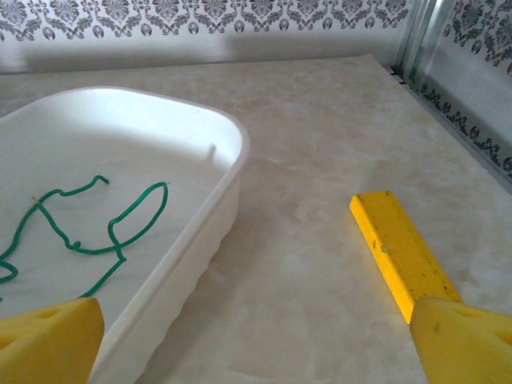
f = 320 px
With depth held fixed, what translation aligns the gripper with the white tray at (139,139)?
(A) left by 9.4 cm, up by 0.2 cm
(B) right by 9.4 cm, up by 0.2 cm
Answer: (A)
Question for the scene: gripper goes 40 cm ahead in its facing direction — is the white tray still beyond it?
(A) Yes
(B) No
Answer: (B)
